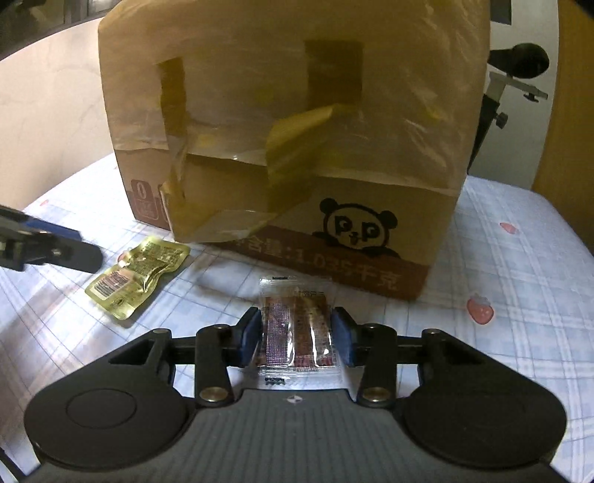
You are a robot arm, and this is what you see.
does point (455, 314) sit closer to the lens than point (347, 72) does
No
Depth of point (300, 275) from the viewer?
213 millimeters
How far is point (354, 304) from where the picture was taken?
191 millimeters
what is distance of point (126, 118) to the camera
195 millimeters
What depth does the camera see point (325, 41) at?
111 millimeters
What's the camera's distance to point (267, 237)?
209 millimeters
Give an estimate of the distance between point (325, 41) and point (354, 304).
167 millimeters
